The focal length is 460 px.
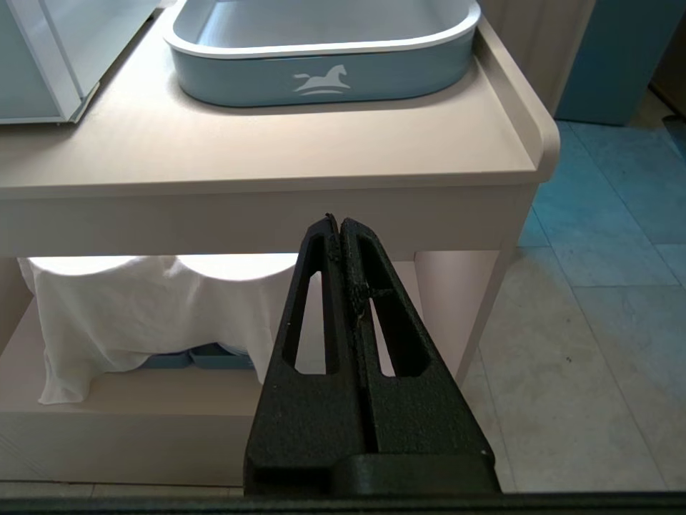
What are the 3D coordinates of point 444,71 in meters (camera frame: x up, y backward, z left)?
(0.188, -0.484, -0.101)

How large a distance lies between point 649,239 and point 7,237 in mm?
1745

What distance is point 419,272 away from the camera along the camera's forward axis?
93.7 cm

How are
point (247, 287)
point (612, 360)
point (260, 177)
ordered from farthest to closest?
point (612, 360) > point (247, 287) > point (260, 177)

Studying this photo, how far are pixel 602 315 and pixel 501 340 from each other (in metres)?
0.309

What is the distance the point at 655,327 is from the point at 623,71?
1104 millimetres

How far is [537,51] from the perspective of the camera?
1024 mm

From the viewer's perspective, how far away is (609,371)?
4.241ft

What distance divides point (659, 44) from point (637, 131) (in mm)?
315

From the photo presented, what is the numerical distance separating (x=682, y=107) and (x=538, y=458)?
65.84 inches

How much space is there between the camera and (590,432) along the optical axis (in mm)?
1189

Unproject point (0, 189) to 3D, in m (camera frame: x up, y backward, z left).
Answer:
(0.061, -0.397, 0.311)

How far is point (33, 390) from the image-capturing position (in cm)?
79.0

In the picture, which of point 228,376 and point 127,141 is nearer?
point 127,141

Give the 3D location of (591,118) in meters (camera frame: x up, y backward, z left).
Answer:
(0.590, -2.083, -1.047)

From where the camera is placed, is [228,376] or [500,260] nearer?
[500,260]

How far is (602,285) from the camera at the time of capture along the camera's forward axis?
146.9 cm

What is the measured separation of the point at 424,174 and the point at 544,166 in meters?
0.097

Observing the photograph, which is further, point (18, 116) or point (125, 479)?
point (125, 479)

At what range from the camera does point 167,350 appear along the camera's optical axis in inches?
30.27

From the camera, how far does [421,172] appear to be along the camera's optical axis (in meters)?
0.402

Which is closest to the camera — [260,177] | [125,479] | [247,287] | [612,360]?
[260,177]

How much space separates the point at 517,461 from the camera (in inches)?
44.82
